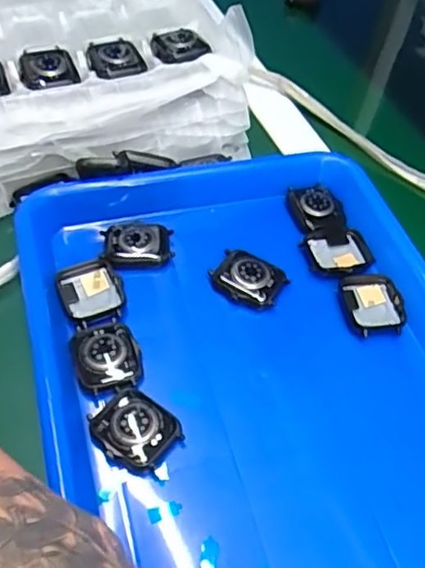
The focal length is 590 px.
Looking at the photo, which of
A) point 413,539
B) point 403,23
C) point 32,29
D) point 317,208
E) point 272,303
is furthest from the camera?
point 403,23

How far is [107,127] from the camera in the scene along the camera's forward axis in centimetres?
42.7

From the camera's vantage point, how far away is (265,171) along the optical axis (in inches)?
17.42

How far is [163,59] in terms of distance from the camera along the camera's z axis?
0.45 metres

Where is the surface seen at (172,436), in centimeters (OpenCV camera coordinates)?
(-2.2, 8.3, 31.5)

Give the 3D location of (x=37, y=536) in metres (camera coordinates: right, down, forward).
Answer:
(-0.061, 0.088, 0.202)

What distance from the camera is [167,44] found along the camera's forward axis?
1.468ft

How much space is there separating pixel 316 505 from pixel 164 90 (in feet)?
0.98

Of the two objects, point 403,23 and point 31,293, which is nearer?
point 31,293

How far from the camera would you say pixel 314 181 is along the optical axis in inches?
17.57

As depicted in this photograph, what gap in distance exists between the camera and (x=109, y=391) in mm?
334

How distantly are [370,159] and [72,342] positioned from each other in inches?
11.85

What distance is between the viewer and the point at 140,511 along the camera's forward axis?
0.30 meters

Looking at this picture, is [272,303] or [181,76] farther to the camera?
[181,76]

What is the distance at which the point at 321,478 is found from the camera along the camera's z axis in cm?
32.0

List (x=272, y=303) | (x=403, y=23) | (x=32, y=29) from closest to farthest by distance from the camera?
1. (x=272, y=303)
2. (x=32, y=29)
3. (x=403, y=23)

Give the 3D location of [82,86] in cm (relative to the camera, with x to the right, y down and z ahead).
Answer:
(-8.9, -13.5, 42.2)

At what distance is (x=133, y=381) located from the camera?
0.34 m

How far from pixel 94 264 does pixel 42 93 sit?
4.95 inches

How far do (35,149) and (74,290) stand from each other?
0.11 m

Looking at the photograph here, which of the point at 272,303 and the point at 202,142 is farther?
the point at 202,142

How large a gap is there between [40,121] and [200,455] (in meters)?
0.25

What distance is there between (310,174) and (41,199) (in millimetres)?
193
